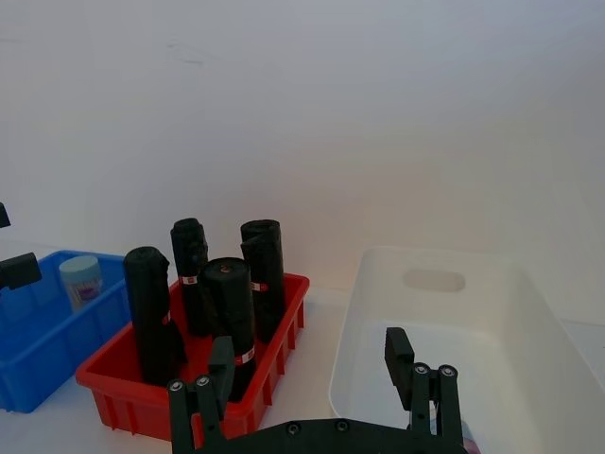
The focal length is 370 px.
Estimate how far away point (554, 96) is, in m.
0.44
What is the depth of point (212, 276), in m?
0.33
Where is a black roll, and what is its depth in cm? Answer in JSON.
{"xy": [161, 349], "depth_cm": 39.6}
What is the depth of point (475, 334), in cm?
48.3
